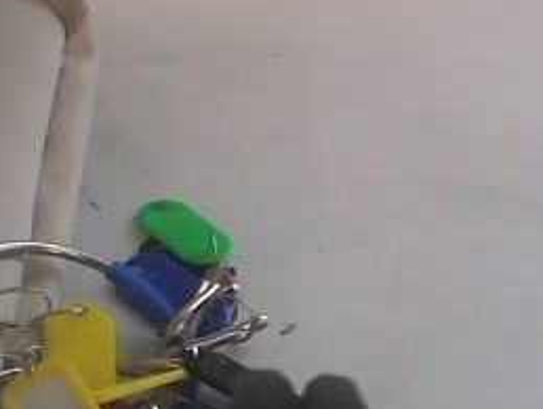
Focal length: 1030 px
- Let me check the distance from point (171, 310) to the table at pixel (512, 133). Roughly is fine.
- 186 millimeters
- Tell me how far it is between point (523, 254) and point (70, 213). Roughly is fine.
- 167 millimeters
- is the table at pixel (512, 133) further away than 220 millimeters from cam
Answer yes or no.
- yes
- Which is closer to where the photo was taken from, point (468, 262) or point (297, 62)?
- point (468, 262)
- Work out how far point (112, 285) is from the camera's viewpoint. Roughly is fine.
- 367 millimeters
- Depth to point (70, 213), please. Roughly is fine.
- 373 millimeters
